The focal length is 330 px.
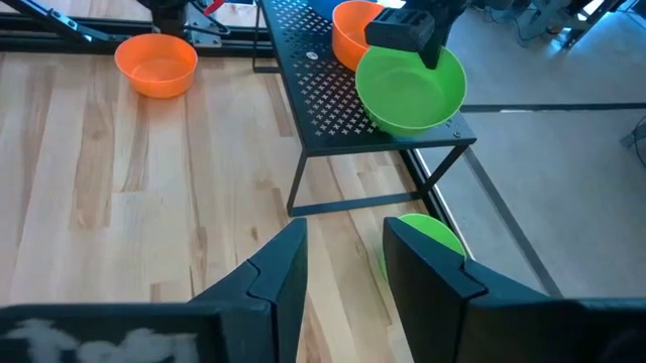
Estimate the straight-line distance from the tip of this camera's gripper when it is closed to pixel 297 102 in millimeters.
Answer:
294

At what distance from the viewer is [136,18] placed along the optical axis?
0.62m

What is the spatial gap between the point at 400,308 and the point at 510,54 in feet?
10.96

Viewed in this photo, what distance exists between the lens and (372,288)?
1.426 feet

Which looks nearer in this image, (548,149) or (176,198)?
(176,198)

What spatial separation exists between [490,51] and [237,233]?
3.00m

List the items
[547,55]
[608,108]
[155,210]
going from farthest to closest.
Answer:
[547,55] > [608,108] > [155,210]

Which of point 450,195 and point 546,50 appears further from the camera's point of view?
point 546,50

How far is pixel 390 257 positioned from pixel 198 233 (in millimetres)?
372

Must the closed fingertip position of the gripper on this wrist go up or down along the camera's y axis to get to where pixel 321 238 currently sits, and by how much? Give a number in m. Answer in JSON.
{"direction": "down", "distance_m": 0.064}

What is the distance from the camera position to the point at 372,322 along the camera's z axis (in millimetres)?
410

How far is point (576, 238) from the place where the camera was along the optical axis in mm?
1746

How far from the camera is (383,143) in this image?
0.38m

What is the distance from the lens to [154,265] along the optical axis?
0.39 m

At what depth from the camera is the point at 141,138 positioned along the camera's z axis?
0.48 metres

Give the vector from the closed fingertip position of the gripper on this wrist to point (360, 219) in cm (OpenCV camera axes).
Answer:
(4.8, 4.2, 38.3)

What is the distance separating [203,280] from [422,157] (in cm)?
39.4

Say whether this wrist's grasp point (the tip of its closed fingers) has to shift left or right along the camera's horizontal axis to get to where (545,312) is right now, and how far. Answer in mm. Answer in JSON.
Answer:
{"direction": "right", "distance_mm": 19}

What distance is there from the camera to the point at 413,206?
52.9 cm

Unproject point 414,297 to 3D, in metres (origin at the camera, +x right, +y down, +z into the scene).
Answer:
(0.023, 0.030, 0.082)

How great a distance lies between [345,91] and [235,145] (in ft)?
0.66

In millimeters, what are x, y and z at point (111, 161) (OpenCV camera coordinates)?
(-289, -24, 448)

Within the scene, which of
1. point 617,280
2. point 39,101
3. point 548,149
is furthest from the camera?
point 548,149

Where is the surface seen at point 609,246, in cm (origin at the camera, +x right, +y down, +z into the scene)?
(156.9, 36.9, 177.0)

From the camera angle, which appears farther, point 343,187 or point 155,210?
point 343,187

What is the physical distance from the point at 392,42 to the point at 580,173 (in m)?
2.40

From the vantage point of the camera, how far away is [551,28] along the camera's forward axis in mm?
2987
